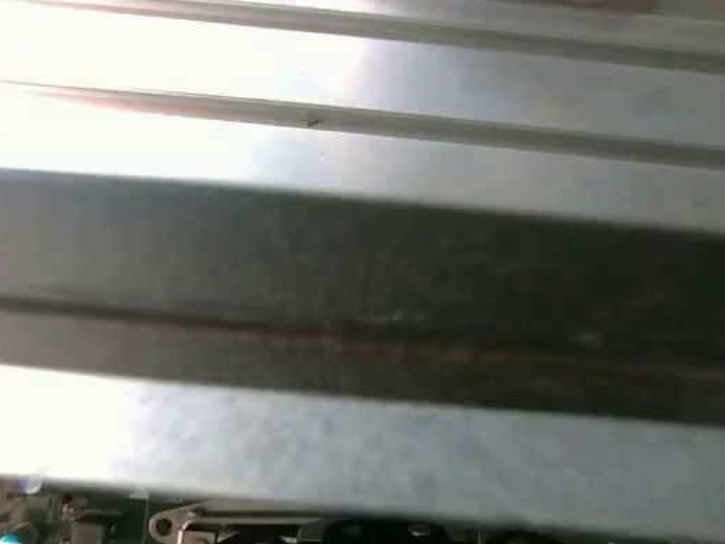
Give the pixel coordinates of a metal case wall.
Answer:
(341, 262)

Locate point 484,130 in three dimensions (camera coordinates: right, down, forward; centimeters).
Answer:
(4.8, -5.5, 21.9)

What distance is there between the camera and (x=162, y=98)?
21.4 centimetres

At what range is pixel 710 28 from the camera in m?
0.23

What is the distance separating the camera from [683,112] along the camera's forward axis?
0.22 m

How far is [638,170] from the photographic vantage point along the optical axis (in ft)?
0.72

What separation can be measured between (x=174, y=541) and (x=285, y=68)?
0.572 feet

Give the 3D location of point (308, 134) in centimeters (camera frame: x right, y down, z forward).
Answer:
(-2.1, -5.4, 21.7)

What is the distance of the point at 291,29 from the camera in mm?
219

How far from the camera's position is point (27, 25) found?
0.21m

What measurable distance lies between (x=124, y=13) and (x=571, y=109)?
0.18m

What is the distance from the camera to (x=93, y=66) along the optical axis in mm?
213

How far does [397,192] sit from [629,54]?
0.11 meters

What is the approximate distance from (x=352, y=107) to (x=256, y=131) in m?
0.04

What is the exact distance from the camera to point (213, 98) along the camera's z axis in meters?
0.21
